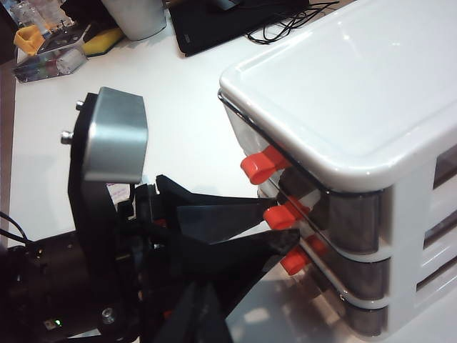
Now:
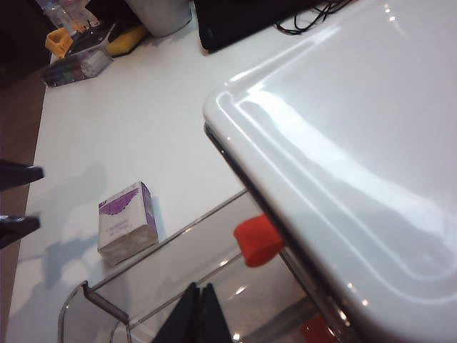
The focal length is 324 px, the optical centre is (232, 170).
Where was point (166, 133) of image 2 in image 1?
[150, 123]
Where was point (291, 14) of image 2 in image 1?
[261, 27]
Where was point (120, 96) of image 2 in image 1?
hidden
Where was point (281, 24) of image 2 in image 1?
[252, 35]
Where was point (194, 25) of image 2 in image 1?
[169, 31]
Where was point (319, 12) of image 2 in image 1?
[284, 26]
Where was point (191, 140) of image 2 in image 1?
[174, 129]
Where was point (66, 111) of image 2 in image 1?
[41, 105]
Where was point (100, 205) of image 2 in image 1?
hidden
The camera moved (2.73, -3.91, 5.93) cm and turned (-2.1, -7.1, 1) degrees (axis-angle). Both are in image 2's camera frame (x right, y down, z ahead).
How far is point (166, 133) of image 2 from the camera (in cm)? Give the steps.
In image 1: (150, 123)
Lens distortion: small
Corrected for the turn = (150, 123) rotated by (2.1, 7.1, -1) degrees = (190, 113)
Shift in x = 190 - 166 = 24 px
Pixels from centre = 190 - 232 = -42 px
Depth = (focal length * move right - pixels from centre * move ahead) / shift = (324 * 2.73 - (-42) * 5.93) / 24 = (884.52 - (-249.06)) / 24 = 1133.58 / 24 = 47.2 cm
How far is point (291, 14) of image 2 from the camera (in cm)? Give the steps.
In image 1: (261, 27)
Lens distortion: small
Corrected for the turn = (261, 27) rotated by (2.1, 7.1, -1) degrees = (300, 9)
Shift in x = 300 - 291 = 9 px, too small to triangulate
Depth ~ 58.5 cm
